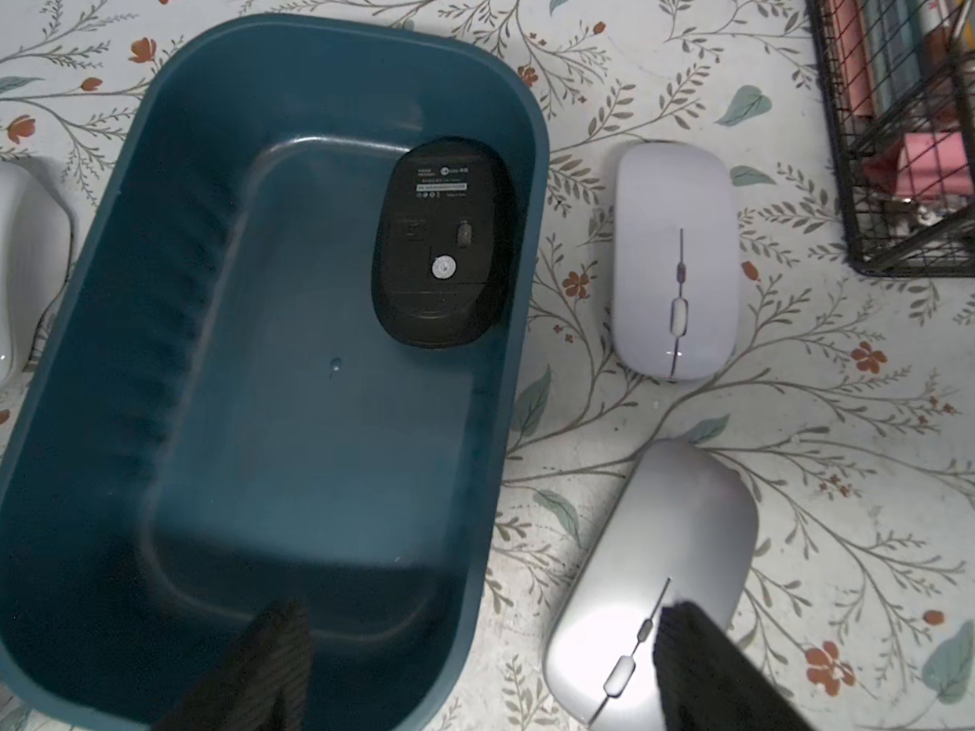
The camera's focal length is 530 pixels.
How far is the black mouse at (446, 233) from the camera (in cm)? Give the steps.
Physical span ≈ 9.2 cm
Opposite edges: (433, 347), (457, 138)
Span in the image = √((457 - 433)² + (347 - 138)²) = 210 px
Depth = focal length · physical span / span in the image = 530 · 9.2 / 210 = 23.2 cm
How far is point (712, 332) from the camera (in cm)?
23.1
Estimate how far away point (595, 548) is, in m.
0.209
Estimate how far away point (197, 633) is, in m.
0.209
